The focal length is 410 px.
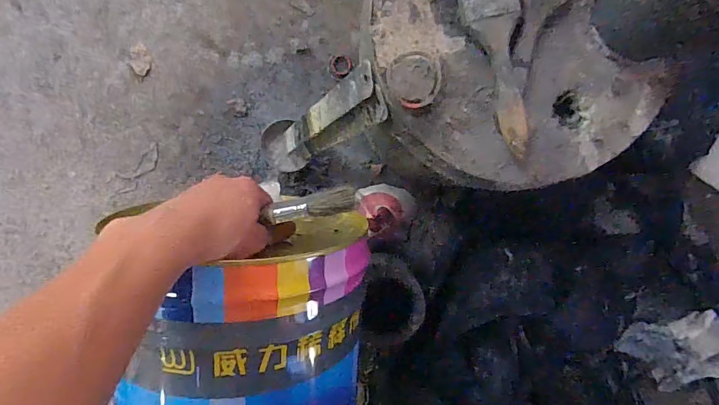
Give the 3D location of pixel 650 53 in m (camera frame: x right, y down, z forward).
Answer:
(0.234, -0.120, 0.328)

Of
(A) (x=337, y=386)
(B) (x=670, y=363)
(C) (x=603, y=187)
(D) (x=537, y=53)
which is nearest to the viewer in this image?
(D) (x=537, y=53)

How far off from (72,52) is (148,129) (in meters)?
0.16

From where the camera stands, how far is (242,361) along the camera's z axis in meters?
0.32

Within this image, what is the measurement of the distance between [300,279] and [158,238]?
120 millimetres

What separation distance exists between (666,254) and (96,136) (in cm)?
92.4

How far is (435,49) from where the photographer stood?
0.34 meters

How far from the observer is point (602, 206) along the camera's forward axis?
0.61 m

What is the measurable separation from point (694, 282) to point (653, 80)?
1.591 feet

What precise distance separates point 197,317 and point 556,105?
0.34m

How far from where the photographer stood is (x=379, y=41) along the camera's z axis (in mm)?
334

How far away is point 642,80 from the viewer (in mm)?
337

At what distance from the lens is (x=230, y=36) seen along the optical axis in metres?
0.66

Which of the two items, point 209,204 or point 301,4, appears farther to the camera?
point 301,4

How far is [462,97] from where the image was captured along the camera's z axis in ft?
1.11

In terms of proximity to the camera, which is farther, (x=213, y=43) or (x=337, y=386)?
(x=213, y=43)

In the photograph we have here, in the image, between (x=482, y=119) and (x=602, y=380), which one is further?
(x=602, y=380)

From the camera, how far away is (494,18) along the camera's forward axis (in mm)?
315

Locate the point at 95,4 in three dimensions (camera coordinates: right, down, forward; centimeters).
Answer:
(-41.7, -31.2, 64.4)

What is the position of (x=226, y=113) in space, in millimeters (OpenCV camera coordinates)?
(-216, -144, 665)

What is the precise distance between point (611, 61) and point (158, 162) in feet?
2.06

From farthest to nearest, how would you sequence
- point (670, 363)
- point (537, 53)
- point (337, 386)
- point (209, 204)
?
1. point (670, 363)
2. point (337, 386)
3. point (537, 53)
4. point (209, 204)

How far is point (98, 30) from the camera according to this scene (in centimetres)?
64.3
